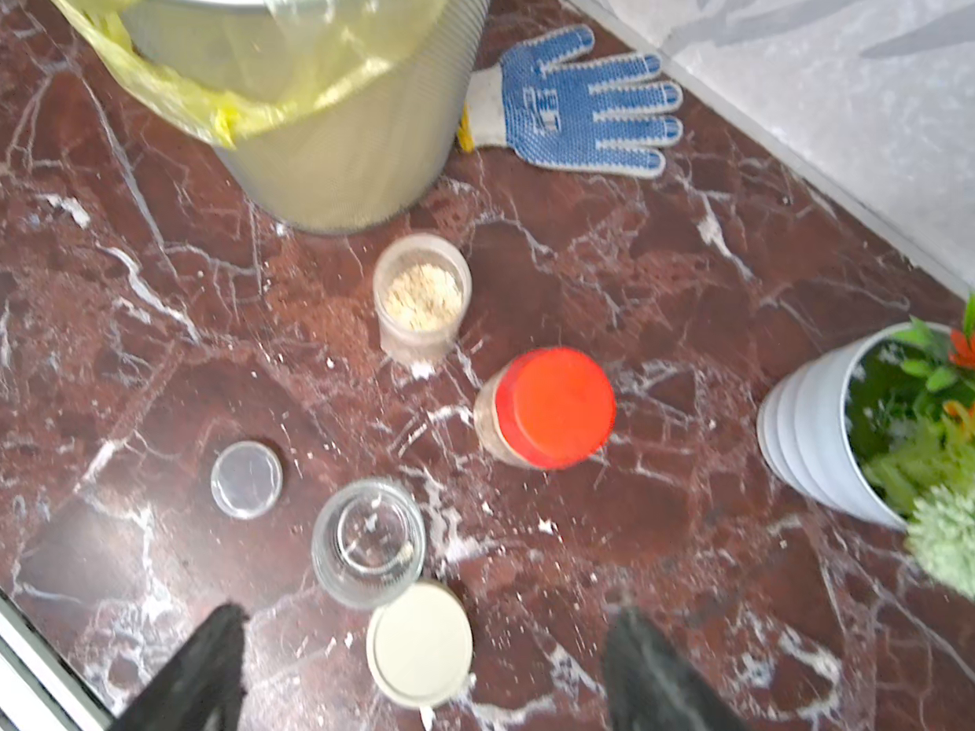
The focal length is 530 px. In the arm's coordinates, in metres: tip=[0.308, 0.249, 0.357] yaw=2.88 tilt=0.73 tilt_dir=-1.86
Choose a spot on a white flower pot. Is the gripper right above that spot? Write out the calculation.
White flower pot: pixel (811, 423)
Where the gripper would land: (413, 518)
Error right in the picture ≈ 0.276 m
Error up in the picture ≈ 0.061 m
Picture right, in the arm's axes = (cos(yaw), sin(yaw)) = (cos(2.88), sin(2.88)) = (-0.966, 0.259)
Picture up, in the arm's axes = (-sin(yaw), cos(yaw)) = (-0.259, -0.966)
Move = error right * picture right + error up * picture up = 0.276 * (-0.966, 0.259) + 0.061 * (-0.259, -0.966) = (-0.282, 0.013) m
Target = tip + move = (0.308, 0.249) + (-0.282, 0.013) = (0.026, 0.262) m
Distance to move = sqrt((-0.282)^2 + 0.013^2) = 0.282 m
Lined up (within 0.02 m)? 0.282 >= 0.02, so no
